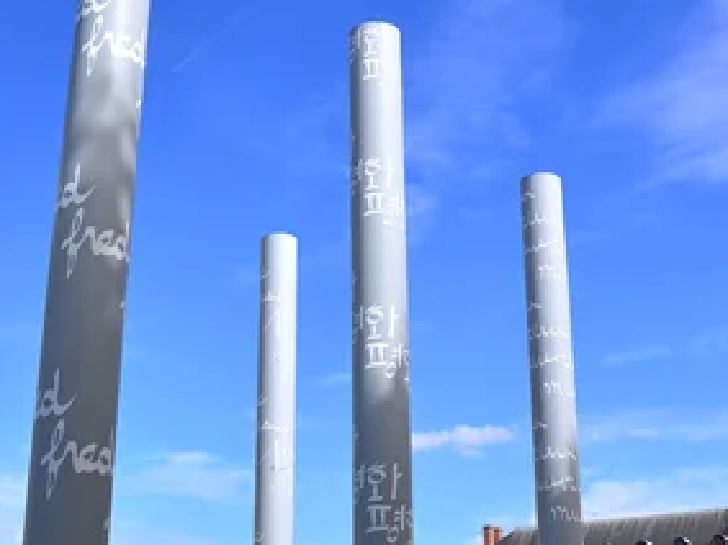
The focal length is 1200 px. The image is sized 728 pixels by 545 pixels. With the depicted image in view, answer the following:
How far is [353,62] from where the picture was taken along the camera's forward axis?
1678 cm

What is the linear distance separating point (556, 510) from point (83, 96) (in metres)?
10.9

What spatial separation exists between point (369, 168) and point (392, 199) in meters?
0.54

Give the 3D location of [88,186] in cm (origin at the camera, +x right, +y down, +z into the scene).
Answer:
(-253, -79, 1088)

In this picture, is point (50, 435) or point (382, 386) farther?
point (382, 386)

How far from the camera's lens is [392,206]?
15.8 metres

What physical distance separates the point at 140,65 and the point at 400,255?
201 inches

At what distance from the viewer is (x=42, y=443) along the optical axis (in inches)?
403

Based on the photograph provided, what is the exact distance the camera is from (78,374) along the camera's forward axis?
409 inches

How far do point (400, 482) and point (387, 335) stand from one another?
5.94 feet

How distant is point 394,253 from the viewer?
51.0 ft

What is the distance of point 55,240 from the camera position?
35.9 feet

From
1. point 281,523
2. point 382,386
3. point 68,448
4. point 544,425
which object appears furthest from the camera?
point 281,523

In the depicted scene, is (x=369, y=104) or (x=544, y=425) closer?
(x=369, y=104)

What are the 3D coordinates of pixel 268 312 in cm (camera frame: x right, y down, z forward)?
(-194, 80, 2443)

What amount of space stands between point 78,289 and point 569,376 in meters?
10.8

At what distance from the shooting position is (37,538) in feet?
32.8

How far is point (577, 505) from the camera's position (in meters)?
19.1

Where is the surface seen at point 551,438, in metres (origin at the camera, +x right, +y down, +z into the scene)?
(2.93, 2.59, 19.29)

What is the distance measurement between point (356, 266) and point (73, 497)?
21.0 feet

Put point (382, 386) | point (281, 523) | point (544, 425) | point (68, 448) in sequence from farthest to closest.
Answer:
1. point (281, 523)
2. point (544, 425)
3. point (382, 386)
4. point (68, 448)

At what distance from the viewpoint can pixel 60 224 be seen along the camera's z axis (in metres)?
10.9

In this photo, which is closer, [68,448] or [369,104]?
[68,448]
